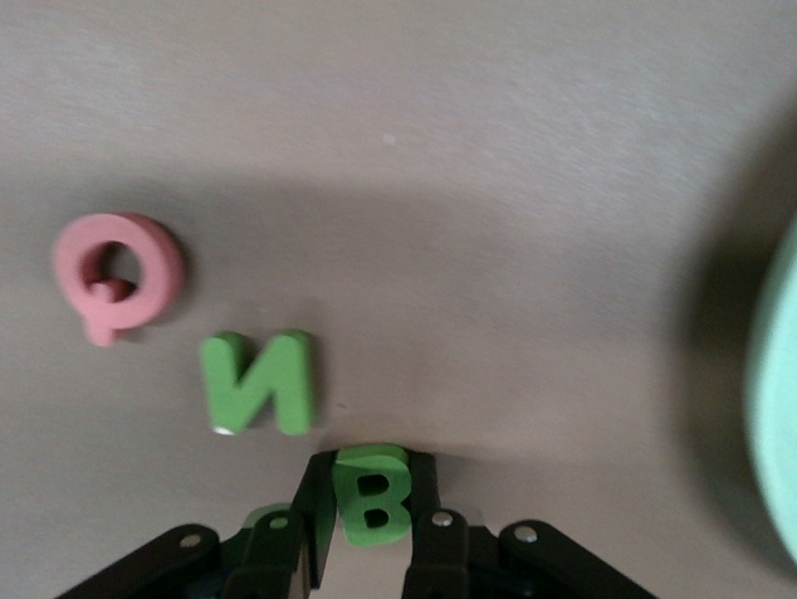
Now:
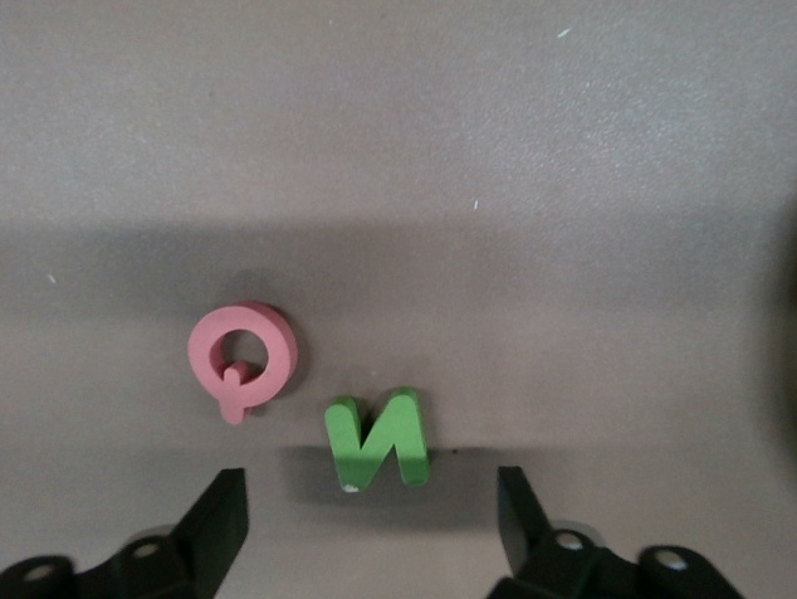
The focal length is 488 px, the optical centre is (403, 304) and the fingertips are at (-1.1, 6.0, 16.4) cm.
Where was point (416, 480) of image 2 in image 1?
[295, 429]
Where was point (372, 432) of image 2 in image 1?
[249, 371]
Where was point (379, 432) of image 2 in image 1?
[256, 372]
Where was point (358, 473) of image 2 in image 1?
[231, 414]
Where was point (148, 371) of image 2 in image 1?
[9, 276]
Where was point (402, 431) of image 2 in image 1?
[283, 374]
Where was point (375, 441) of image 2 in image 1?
[252, 381]
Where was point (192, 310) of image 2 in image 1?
[67, 214]
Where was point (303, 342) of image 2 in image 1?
[190, 268]
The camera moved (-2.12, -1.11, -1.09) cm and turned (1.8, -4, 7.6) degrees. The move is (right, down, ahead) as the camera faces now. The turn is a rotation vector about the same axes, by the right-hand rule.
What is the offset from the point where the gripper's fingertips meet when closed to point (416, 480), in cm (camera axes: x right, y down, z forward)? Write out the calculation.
Match in image 1: (295, 429)
Lens distortion: small
Without the rotation = (295, 429) rotated by (-1.8, 4, -7.6) degrees = (348, 455)
Disparity in x = 348 - 416 = -68 px
Pixels from centre = 348 - 403 = -55 px
Depth = (focal length * move right - pixels from centre * move ahead) / disparity = (488 * (-2.12) - (-55) * (-1.09)) / (-68) = (-1034.56 - 59.95) / (-68) = -1094.51 / (-68) = 16.1 cm
Right of the camera = (x - centre x) * depth / focal length = (416 - 403) * 16.1 / 488 = 0.4 cm
Down from the camera = (y - centre y) * depth / focal length = (480 - 304) * 16.1 / 488 = 5.8 cm
Offset = (right, down, depth) - fingertips = (0.4, 5.8, 16.1) - (-1.1, 6.0, 16.4) = (1.5, -0.2, -0.3) cm
Between the fingers? yes
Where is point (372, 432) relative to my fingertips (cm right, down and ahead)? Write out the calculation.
Match in image 1: (249, 371)
Lens distortion: small
Without the rotation = (249, 371) rotated by (-1.8, 4, -7.6) degrees = (296, 403)
Disparity in x = 296 - 372 = -76 px
Pixels from centre = 296 - 403 = -107 px
Depth = (focal length * move right - pixels from centre * move ahead) / disparity = (488 * (-2.12) - (-107) * (-1.09)) / (-76) = (-1034.56 - 116.63) / (-76) = -1151.19 / (-76) = 15.1 cm
Right of the camera = (x - centre x) * depth / focal length = (372 - 403) * 15.1 / 488 = -1.0 cm
Down from the camera = (y - centre y) * depth / focal length = (432 - 304) * 15.1 / 488 = 4.0 cm
Offset = (right, down, depth) - fingertips = (-1.0, 4.0, 15.1) - (-1.1, 6.0, 16.4) = (0.1, -2.0, -1.3) cm
Between the fingers? no
